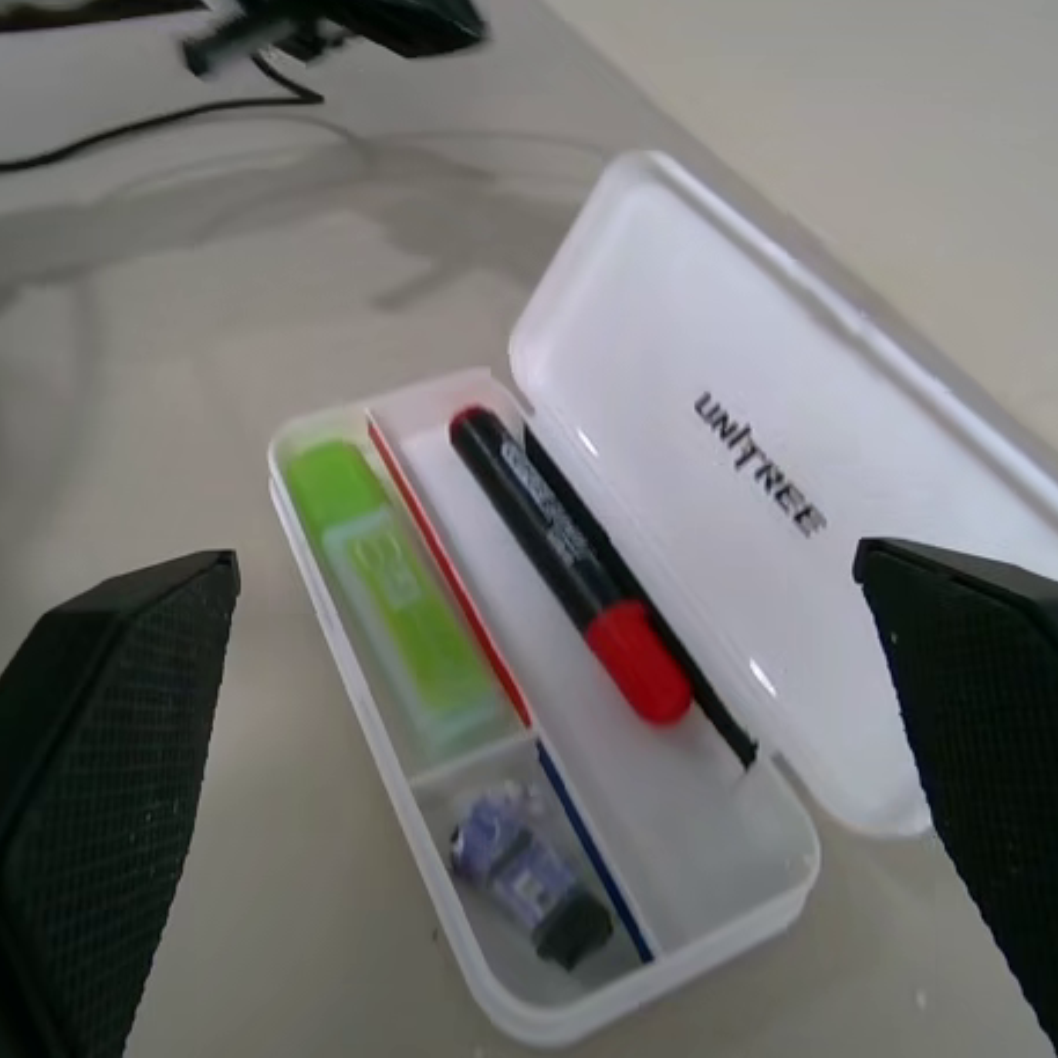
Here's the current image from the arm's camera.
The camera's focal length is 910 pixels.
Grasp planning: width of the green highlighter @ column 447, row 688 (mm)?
~27 millimeters
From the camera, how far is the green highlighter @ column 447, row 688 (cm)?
~25.5 centimeters
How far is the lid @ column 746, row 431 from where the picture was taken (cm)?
~25.0 centimeters
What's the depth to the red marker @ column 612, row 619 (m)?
~0.264 meters
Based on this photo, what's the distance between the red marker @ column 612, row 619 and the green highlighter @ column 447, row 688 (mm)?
~52 millimeters
